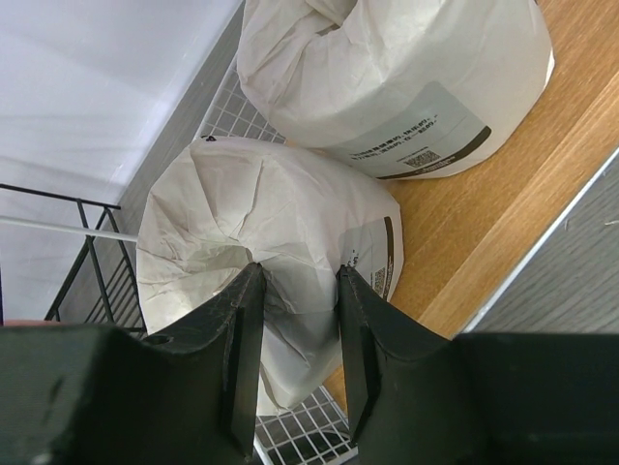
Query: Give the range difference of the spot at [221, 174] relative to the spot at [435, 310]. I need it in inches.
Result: -2.8 inches.
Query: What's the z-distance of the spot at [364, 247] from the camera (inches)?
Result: 6.3 inches.
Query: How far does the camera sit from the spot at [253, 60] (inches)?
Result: 6.2 inches.
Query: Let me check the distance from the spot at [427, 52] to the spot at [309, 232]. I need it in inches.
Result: 2.7 inches.
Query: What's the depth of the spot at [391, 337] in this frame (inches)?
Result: 3.1 inches.
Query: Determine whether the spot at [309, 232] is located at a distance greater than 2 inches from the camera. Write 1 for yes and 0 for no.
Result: 1
